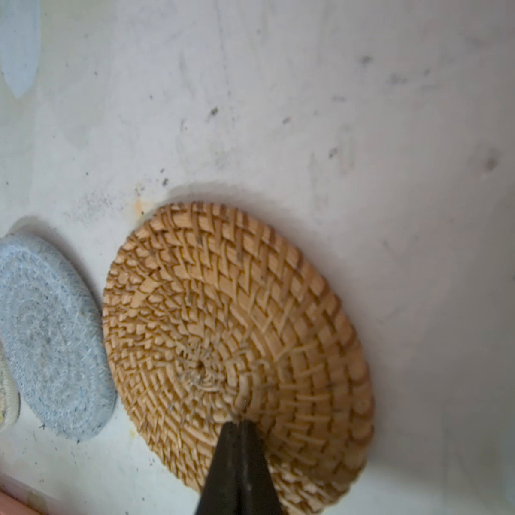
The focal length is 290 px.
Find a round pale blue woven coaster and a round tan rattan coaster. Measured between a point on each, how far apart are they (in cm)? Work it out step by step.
Round pale blue woven coaster: pixel (47, 339), depth ~ 15.0 cm
Round tan rattan coaster: pixel (235, 339), depth ~ 9.0 cm
Gap in the image plane ~ 9.9 cm
Depth gap = 15.0 - 9.0 = 6.0 cm
Distance = sqrt(gap in the image plane**2 + depth gap**2) = sqrt(9.9**2 + 6.0**2) = 11.6 cm
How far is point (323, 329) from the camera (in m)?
0.076
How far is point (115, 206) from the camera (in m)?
0.114
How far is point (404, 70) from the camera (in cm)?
6.1
